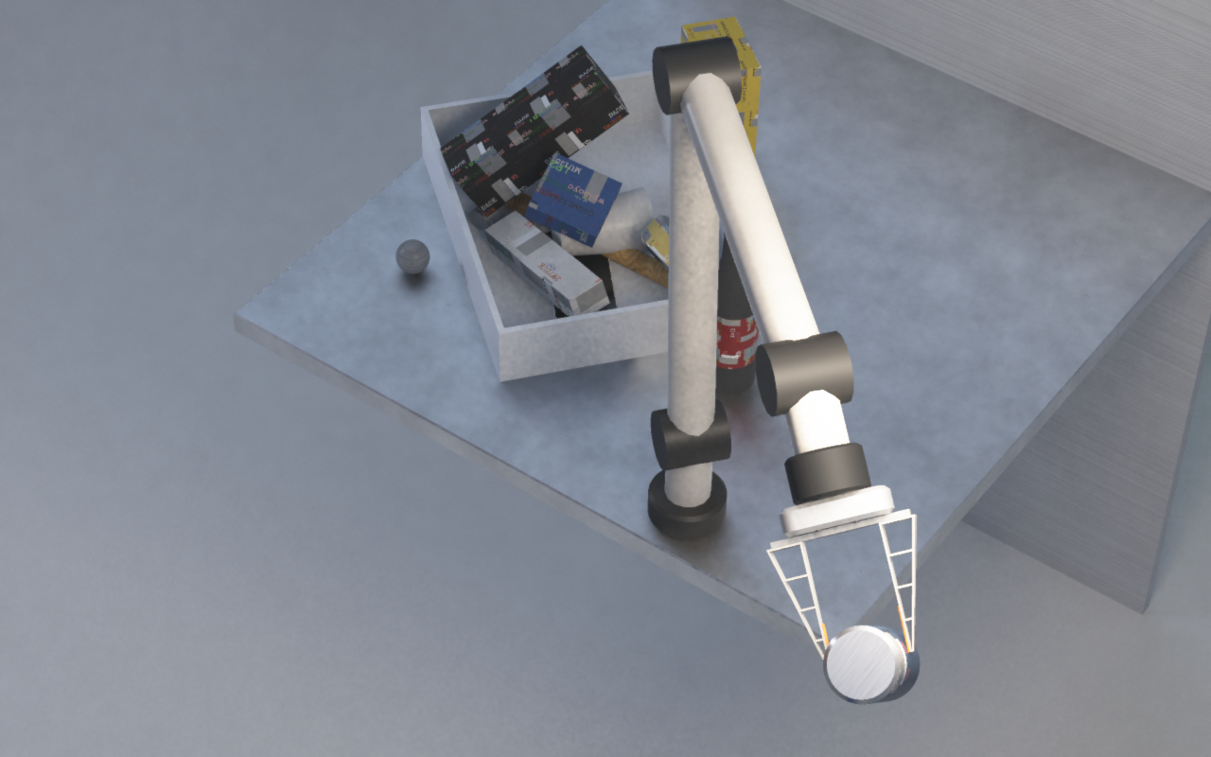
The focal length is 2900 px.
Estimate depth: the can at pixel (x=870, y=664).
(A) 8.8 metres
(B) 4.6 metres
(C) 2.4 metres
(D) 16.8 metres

(C) 2.4 metres

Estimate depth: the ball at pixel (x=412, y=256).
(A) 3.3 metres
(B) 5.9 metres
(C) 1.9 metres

(A) 3.3 metres

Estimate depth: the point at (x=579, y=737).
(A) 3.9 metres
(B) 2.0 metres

(A) 3.9 metres

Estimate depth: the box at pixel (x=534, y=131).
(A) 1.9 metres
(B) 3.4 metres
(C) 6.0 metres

(B) 3.4 metres

